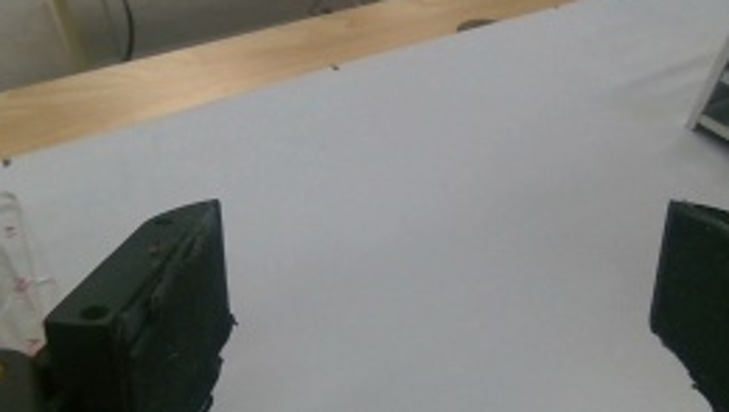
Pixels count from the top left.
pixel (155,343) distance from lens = 2.8 in
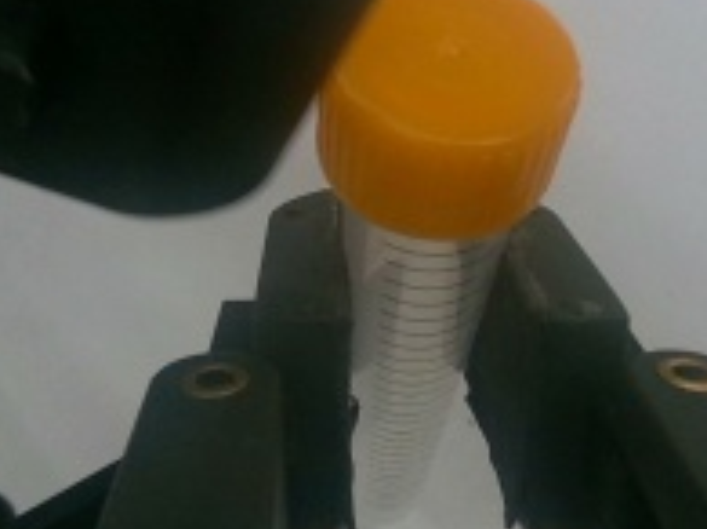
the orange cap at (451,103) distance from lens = 2.1 in
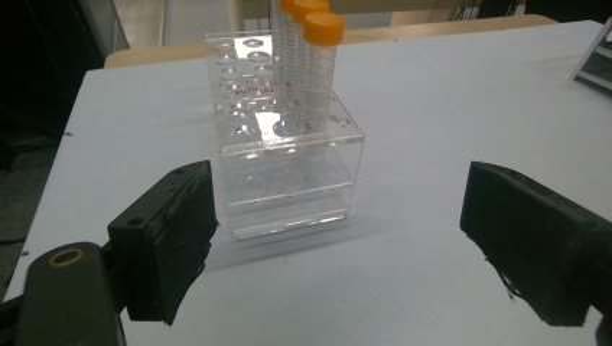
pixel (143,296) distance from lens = 2.7 in
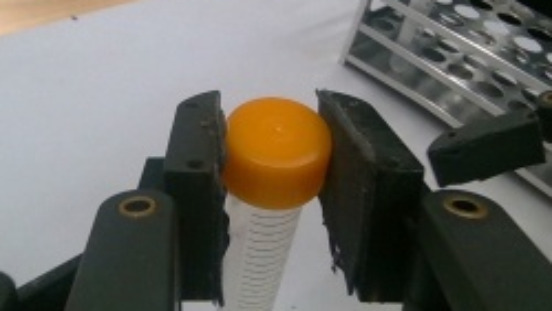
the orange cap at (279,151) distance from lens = 3.6 in
